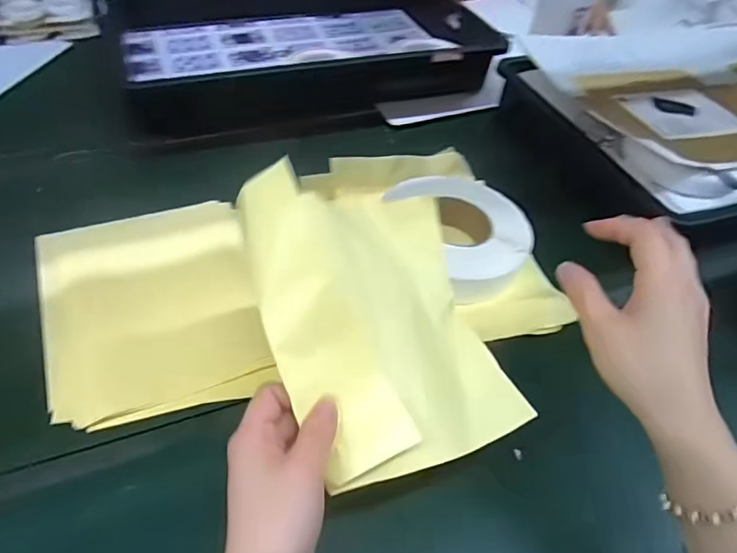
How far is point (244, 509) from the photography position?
0.811ft

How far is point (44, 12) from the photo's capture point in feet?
6.20

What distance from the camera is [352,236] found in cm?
34.7

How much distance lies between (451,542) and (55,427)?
396 millimetres

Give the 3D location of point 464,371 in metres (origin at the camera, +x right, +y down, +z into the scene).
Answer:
(0.067, 0.068, 0.362)

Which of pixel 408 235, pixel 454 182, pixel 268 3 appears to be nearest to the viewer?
pixel 408 235

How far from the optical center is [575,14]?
2.741ft

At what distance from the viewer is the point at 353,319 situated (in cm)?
30.1

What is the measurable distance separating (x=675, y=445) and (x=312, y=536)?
8.21 inches

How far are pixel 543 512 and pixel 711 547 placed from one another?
213 millimetres

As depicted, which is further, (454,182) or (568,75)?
(568,75)

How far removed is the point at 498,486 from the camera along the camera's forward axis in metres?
0.53

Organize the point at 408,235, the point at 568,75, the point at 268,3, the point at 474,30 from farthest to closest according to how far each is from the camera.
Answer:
the point at 268,3 → the point at 474,30 → the point at 568,75 → the point at 408,235

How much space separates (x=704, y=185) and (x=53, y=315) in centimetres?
68.2

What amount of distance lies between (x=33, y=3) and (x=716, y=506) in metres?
2.45

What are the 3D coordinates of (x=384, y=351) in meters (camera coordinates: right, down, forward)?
(0.009, 0.047, 0.310)

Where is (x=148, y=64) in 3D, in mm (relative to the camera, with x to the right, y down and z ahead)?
(-350, -334, 794)

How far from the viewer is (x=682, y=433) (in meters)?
0.29

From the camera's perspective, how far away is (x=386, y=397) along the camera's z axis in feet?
0.99

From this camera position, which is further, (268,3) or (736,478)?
(268,3)

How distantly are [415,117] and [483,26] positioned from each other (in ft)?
0.70

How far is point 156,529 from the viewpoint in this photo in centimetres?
34.9
